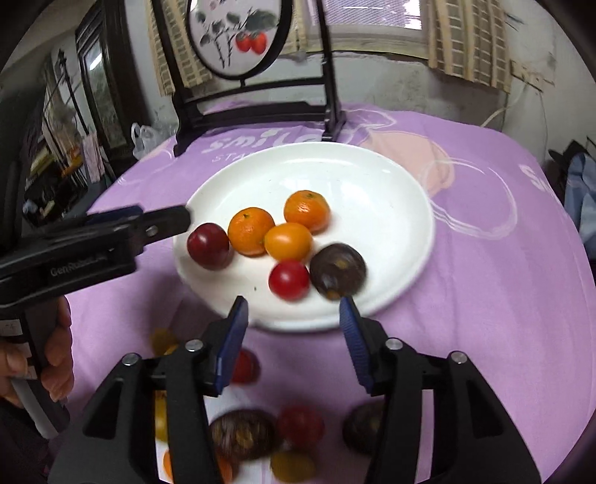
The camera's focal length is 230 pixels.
Input: Which way along the image's horizontal axis does the small orange fruit at pixel column 249, row 226 need to go to meet the plate at pixel column 381, row 212? Reply with left or right.
Output: Right.
Input: Across the image, toward the plate at pixel column 381, row 212, which way does the red fruit at pixel column 288, row 278 need to go? Left or right?
Output: Right.
Input: if the fingers only open to 5 cm, is the red fruit at pixel column 288, row 278 narrow enough for them? Reply YES or NO.
Output: YES.
